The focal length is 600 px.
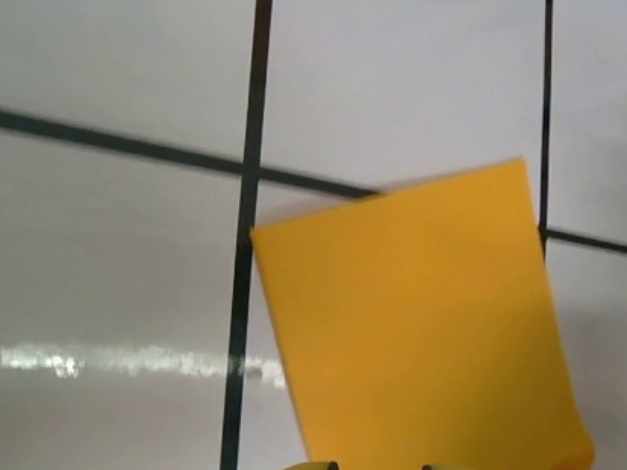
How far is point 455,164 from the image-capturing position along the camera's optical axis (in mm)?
166

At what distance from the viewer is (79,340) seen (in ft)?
0.375

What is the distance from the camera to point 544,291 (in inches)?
7.14

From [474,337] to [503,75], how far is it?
3.14 inches

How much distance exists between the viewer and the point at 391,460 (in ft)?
0.482

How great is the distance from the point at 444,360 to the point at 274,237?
0.059 meters

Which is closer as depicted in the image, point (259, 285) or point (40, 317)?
point (40, 317)

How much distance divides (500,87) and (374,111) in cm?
4.9

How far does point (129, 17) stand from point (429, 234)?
87mm

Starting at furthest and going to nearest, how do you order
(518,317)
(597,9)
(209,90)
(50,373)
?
(597,9), (518,317), (209,90), (50,373)

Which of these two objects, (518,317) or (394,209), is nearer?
(394,209)

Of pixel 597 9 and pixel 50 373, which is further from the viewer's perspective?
pixel 597 9

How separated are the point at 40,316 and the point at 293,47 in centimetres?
7.9

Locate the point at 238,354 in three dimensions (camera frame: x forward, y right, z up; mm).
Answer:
(129, -16, -26)

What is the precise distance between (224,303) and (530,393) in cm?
10.2

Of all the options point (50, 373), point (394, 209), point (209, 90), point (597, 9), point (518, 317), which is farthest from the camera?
point (597, 9)

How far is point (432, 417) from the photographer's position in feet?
0.507

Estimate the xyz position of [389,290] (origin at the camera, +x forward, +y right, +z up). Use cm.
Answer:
(15.1, 2.0, -1.4)

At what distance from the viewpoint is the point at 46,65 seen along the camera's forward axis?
11.6cm

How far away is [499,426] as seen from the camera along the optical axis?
6.57 inches

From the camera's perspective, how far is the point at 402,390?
0.150 m

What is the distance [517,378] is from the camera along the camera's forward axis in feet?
0.566

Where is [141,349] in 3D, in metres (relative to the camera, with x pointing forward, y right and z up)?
(0.119, -0.033, -0.022)
